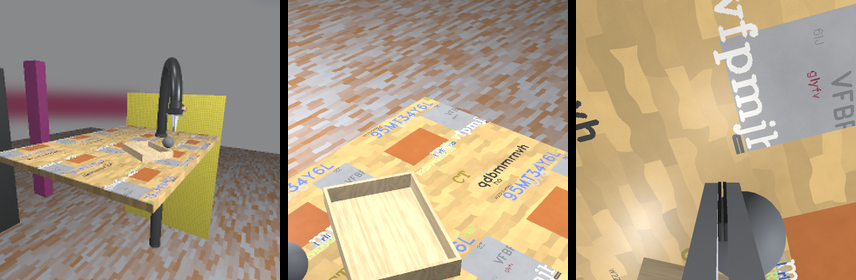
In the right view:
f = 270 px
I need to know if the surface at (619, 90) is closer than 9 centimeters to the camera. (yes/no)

no

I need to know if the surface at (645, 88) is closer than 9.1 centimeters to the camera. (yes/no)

no

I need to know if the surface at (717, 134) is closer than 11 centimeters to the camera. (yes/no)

no

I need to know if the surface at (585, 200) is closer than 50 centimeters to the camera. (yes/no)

yes

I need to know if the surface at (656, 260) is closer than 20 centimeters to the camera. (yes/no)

no

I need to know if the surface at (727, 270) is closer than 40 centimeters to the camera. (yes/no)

yes

